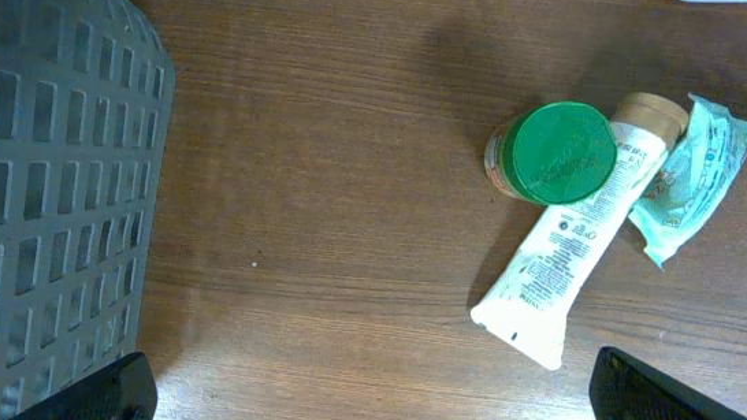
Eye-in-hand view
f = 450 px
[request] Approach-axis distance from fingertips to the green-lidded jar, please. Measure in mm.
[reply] approximately 197 mm
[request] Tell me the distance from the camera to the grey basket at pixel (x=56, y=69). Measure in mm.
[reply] approximately 203 mm
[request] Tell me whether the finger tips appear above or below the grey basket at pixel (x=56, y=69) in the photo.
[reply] below
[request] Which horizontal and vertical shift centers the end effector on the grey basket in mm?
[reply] left: 148 mm, up: 45 mm
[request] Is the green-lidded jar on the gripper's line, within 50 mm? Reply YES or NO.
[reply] NO
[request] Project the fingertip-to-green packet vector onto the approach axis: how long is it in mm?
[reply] approximately 223 mm
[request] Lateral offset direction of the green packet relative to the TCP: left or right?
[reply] right
